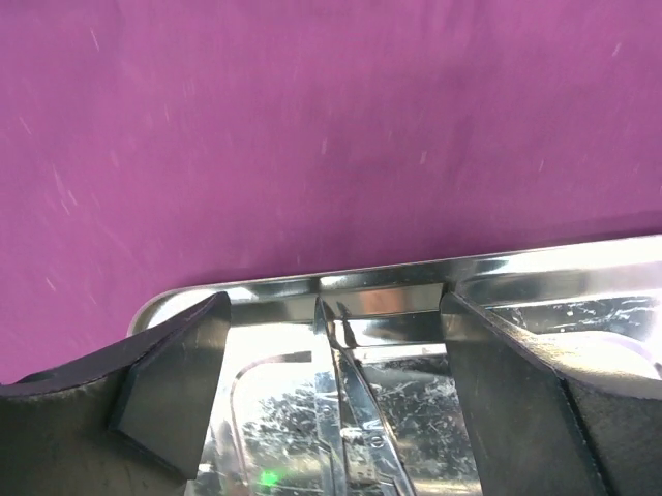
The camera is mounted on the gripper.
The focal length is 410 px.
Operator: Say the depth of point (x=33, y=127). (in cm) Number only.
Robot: 17.2
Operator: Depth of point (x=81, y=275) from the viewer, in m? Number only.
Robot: 0.182
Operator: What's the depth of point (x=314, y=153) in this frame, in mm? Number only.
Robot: 147
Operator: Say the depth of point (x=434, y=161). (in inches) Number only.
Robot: 5.4
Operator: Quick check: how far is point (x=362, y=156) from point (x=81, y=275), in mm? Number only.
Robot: 138
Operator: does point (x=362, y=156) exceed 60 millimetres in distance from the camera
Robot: Yep
